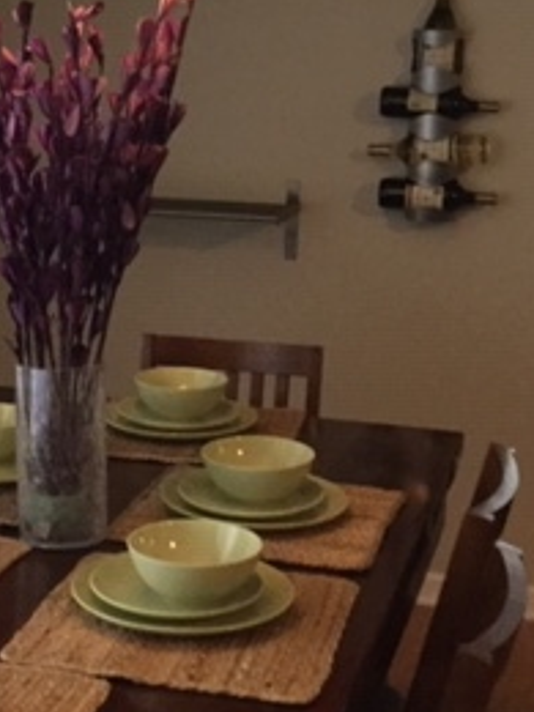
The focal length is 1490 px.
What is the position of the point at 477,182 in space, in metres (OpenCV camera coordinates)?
(0.51, -0.43, 3.68)

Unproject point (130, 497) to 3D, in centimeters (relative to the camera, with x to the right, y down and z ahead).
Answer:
(-20, 21, 221)

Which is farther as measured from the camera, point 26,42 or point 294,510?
point 294,510

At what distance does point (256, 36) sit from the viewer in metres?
3.75

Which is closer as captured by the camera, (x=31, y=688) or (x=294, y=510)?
(x=31, y=688)

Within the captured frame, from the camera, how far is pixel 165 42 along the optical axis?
176cm

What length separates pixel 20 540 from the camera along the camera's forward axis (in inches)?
78.4

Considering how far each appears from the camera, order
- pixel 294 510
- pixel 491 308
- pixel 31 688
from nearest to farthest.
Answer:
pixel 31 688 < pixel 294 510 < pixel 491 308

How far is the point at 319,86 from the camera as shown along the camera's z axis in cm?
374

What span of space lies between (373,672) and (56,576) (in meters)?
0.41

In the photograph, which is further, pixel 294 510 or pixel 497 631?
pixel 294 510

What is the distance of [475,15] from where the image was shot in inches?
142

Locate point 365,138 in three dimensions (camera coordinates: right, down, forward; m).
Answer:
(0.25, -0.55, 3.74)

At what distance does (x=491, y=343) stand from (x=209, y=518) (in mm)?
1803

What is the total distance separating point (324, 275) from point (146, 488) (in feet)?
5.49

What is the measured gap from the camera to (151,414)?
8.37 feet

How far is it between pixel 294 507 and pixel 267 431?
18.0 inches

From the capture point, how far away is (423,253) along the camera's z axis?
376cm

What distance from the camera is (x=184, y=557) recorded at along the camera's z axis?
1.85 metres

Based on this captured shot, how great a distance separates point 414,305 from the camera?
3.79m

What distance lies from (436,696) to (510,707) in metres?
1.54

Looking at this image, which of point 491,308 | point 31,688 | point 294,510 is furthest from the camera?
point 491,308

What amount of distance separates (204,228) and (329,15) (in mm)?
639
